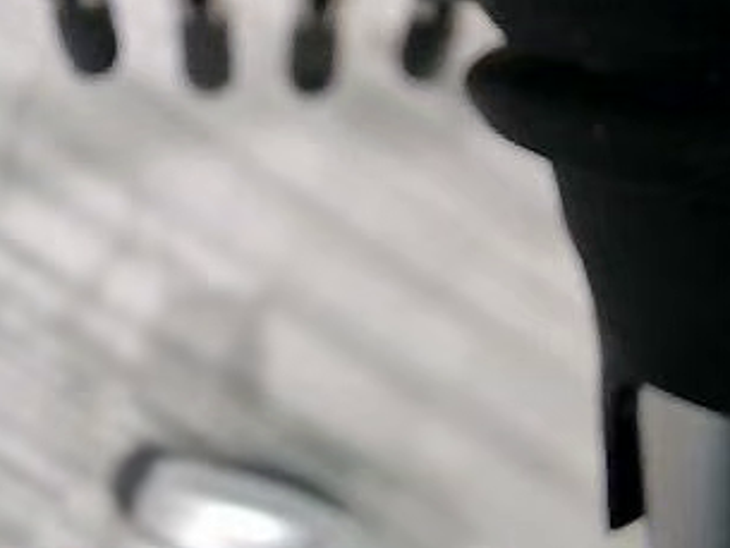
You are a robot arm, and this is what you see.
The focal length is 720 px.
Of the two, the surface at <376, 312> and the surface at <49, 223>, which one is farther back?
Answer:
the surface at <376, 312>
Of the two, the surface at <443, 384> and the surface at <10, 290>, which one is farther back?
Answer:
the surface at <443, 384>
Of the two, the surface at <185, 441> and the surface at <546, 396>, which one is farther back?
Answer:
the surface at <546, 396>
Between the surface at <185, 441> and the surface at <376, 312>, how far is it?
Answer:
approximately 191 mm
camera to the surface at <25, 527> distance pls
Answer:
approximately 500 mm
How much is the distance from the surface at <546, 396> to the surface at <10, 290>?
Answer:
approximately 456 mm
